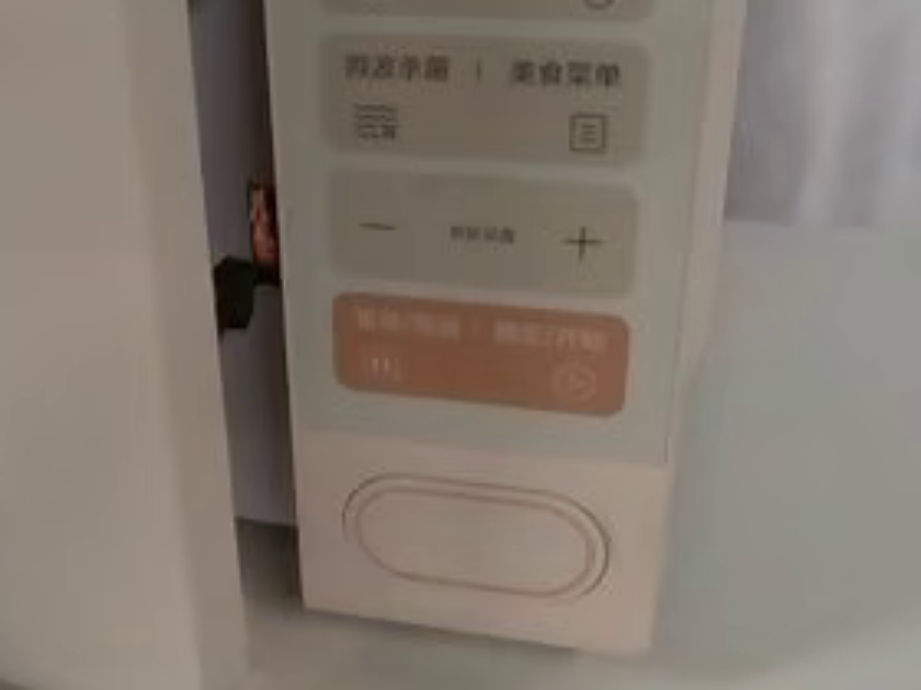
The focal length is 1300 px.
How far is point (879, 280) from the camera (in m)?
0.456
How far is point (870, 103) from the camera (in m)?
0.548
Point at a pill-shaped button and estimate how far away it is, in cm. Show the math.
Position in the image: (478, 537)
Endpoints: (346, 522), (607, 551)
Apparent size = √((607 - 346)² + (551 - 522)²) = 263 px
Actual size ≈ 5.6 cm
Depth = focal length × actual size / apparent size = 1300 × 5.6 / 263 = 27.7 cm
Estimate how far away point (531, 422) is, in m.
0.260
